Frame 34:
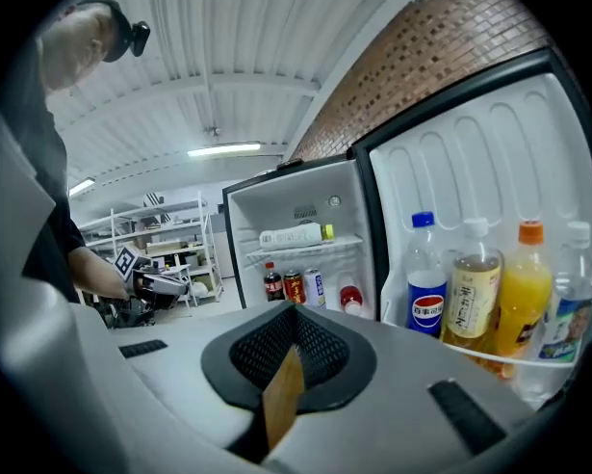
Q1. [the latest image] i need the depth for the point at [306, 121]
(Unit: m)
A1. Around 1.79 m.

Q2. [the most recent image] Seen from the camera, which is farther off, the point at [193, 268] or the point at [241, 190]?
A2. The point at [193, 268].

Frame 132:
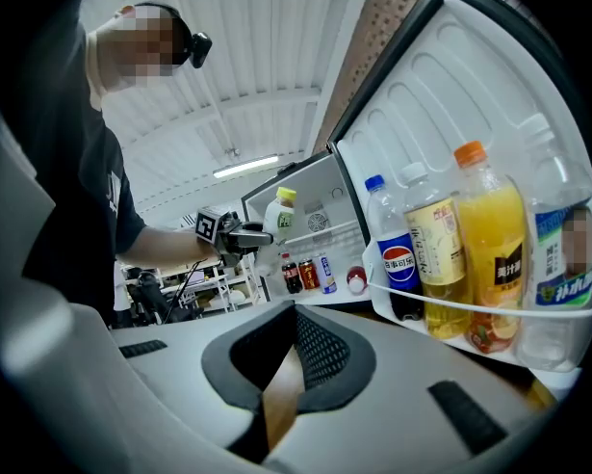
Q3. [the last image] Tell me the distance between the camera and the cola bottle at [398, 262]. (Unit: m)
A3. Around 0.19 m.

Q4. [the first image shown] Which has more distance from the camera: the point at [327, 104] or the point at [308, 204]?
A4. The point at [327, 104].

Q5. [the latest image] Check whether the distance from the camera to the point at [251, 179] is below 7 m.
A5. Yep.

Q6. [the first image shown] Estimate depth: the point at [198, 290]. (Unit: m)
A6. Around 2.23 m.

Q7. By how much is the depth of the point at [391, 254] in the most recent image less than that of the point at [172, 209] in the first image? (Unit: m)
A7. 2.12 m.

